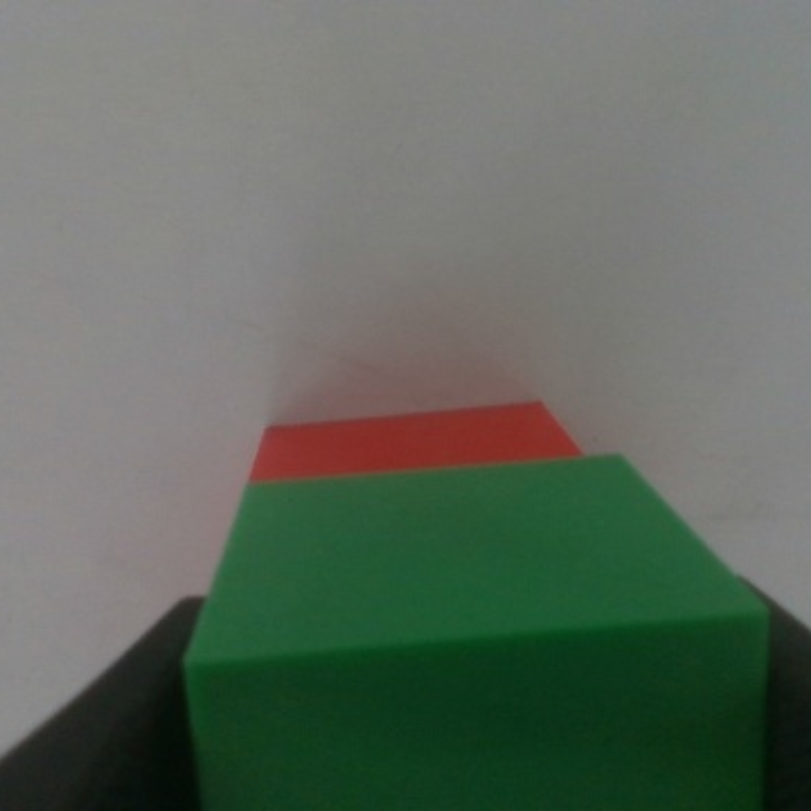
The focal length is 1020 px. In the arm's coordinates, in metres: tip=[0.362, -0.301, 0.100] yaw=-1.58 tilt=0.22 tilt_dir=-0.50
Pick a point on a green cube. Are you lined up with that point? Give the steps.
Green cube: pixel (478, 643)
Spot straight below the gripper: (484, 655)
Gap right in the picture ~ -0.003 m
Gap up in the picture ~ 0.013 m
Picture right, in the arm's axes = (cos(yaw), sin(yaw)) = (cos(-1.58), sin(-1.58)) = (-0.009, -1.000)
Picture up, in the arm's axes = (-sin(yaw), cos(yaw)) = (1.000, -0.009)
Move = gap right * picture right + gap up * picture up = -0.003 * (-0.009, -1.000) + 0.013 * (1.000, -0.009) = (0.013, 0.003) m
Goal = tip + move = (0.362, -0.301) + (0.013, 0.003) = (0.375, -0.298) m
Length of the move = sqrt(0.013**2 + 0.003**2) = 0.013 m
Lined up (within 0.02 m)? 0.013 < 0.02, so yes
